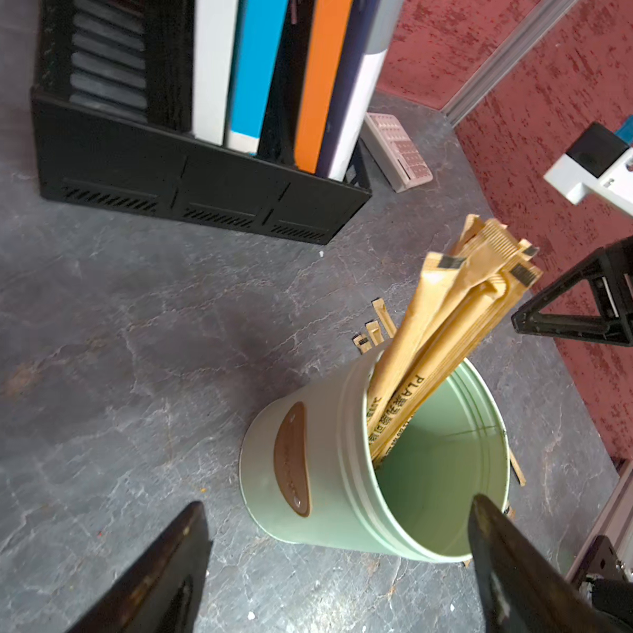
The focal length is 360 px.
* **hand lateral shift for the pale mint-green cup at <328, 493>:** Left: 0.4 centimeters.
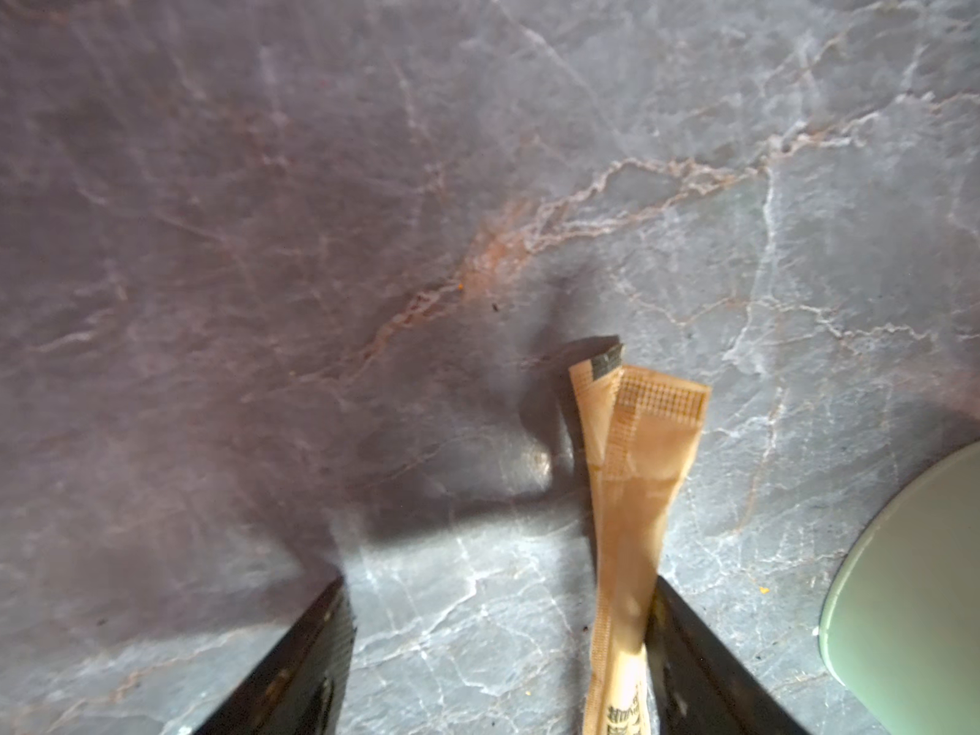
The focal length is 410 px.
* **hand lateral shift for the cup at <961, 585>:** Right: 12.5 centimeters.
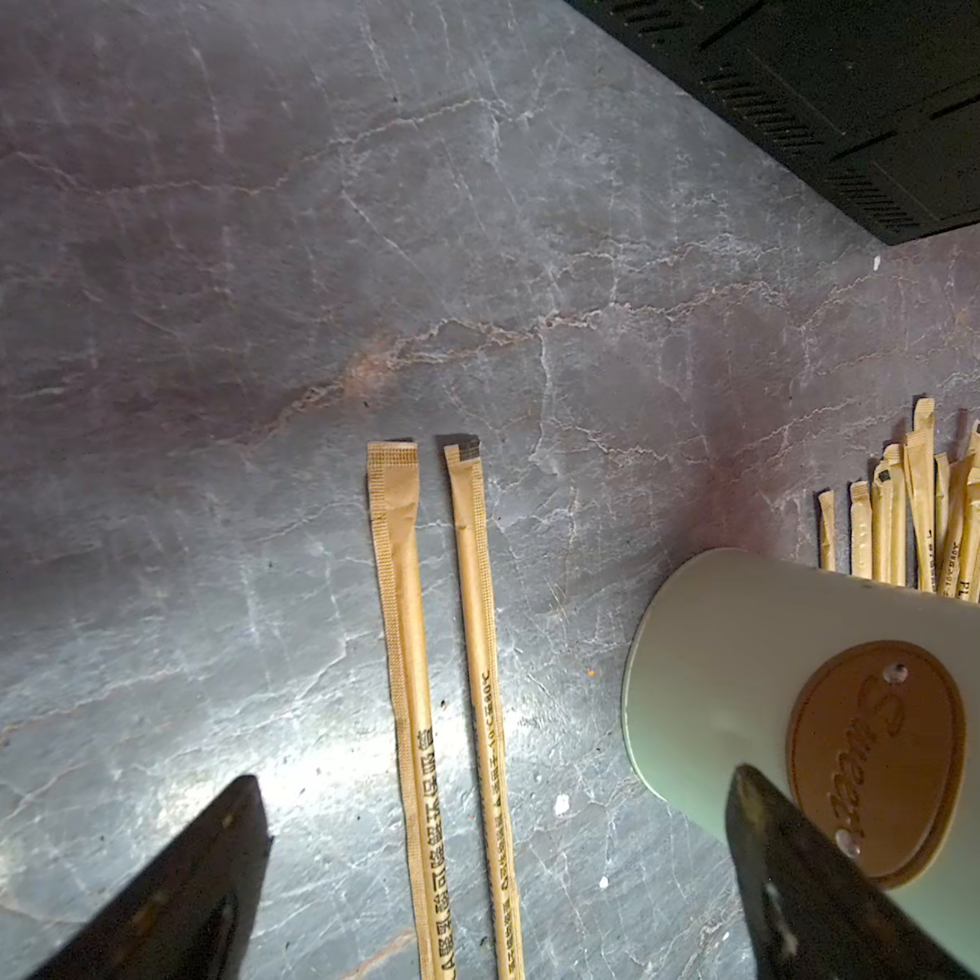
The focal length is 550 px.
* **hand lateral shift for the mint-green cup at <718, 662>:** Right: 7.6 centimeters.
